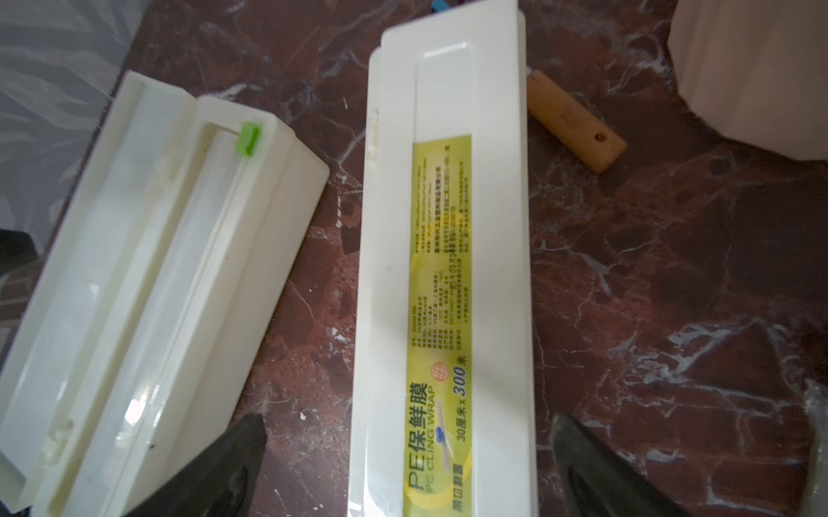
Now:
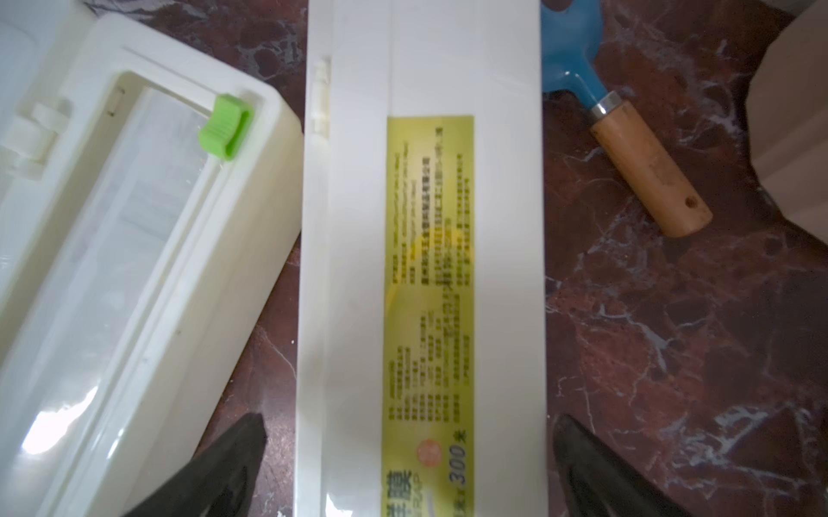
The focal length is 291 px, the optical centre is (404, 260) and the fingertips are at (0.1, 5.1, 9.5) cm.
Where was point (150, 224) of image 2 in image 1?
[216, 202]
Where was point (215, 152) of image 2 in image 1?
[243, 153]
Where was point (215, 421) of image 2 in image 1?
[263, 349]
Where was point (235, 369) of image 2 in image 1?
[274, 312]
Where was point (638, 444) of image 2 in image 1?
[587, 362]
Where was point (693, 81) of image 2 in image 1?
[617, 38]
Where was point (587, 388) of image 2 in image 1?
[535, 313]
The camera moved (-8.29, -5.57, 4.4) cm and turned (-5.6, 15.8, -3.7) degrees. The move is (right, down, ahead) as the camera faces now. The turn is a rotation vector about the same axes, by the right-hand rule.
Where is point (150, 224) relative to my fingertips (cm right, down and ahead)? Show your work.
Match in image 1: (216, 202)
Lens distortion: small
Without the rotation = (216, 202) rotated by (5.6, -15.8, 3.7) degrees = (71, 132)
Shift in y = 132 − 224 = -92 px
Pixels from centre = 132 − 260 = -128 px
Depth = (focal length × move down − pixels from centre × move ahead) / shift = (291 × (-5.57) − (-128) × 4.4) / (-92) = (-1620.87 − (-563.2)) / (-92) = -1057.67 / (-92) = 11.5 cm
Right of the camera = (x − centre x) × depth / focal length = (150 − 404) × 11.5 / 291 = -10.0 cm
Down from the camera = (y − centre y) × depth / focal length = (224 − 260) × 11.5 / 291 = -1.4 cm
From the fingertips = (right, down, depth) − fingertips = (-10.0, -1.4, 11.5) − (0.1, 5.1, 9.5) = (-10.1, -6.5, 2.0) cm
Between the fingers? no
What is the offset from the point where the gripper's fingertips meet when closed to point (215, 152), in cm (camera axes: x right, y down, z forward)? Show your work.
Match in image 1: (243, 153)
Lens distortion: small
Without the rotation = (243, 153) rotated by (5.6, -15.8, 3.7) degrees = (114, 73)
Shift in x = 114 − 215 = -101 px
Pixels from centre = 114 − 404 = -290 px
Depth = (focal length × move right − pixels from centre × move ahead) / shift = (291 × (-8.29) − (-290) × 4.4) / (-101) = (-2412.39 − (-1276)) / (-101) = -1136.39 / (-101) = 11.3 cm
Right of the camera ≈ -7.4 cm
Down from the camera ≈ -3.9 cm
From the fingertips = (right, down, depth) − fingertips = (-7.4, -3.9, 11.3) − (0.1, 5.1, 9.5) = (-7.5, -9.0, 1.8) cm
Between the fingers? no
